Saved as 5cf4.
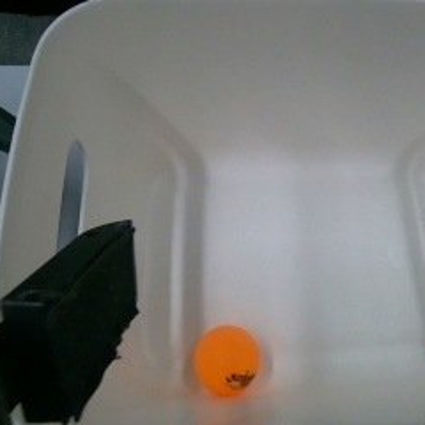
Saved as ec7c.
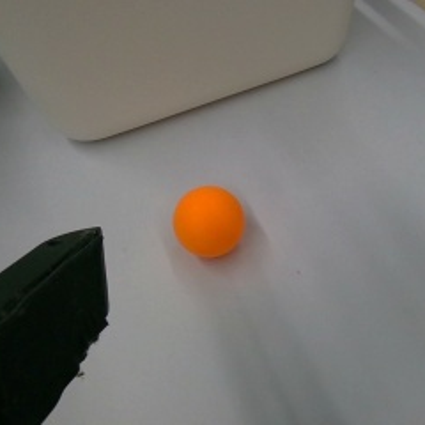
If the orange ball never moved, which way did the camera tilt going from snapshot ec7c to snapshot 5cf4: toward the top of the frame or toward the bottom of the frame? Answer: Toward the top of the frame
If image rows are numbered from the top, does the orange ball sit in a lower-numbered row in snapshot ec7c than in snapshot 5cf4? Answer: Yes
